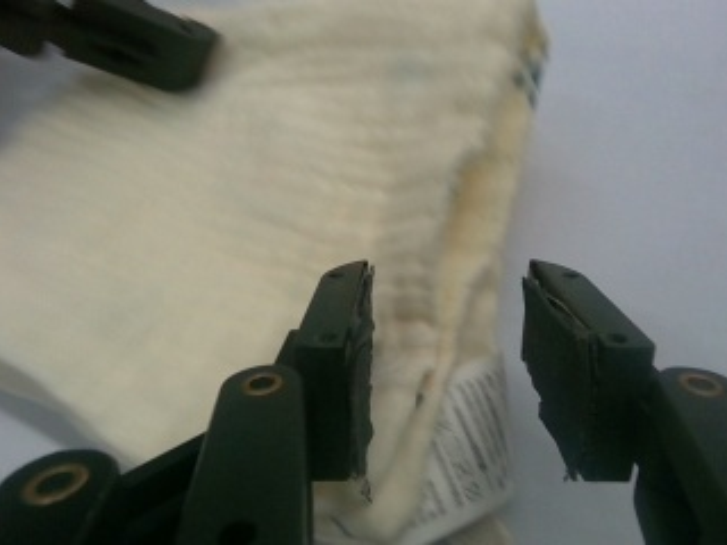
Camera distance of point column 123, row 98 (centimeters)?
about 16.6 cm
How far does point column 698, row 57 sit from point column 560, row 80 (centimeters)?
about 5.7 cm
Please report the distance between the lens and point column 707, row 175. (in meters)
about 0.150 m
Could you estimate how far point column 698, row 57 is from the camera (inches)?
about 7.0 in
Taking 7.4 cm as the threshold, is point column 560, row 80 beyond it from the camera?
yes
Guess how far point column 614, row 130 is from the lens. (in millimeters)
about 163 mm
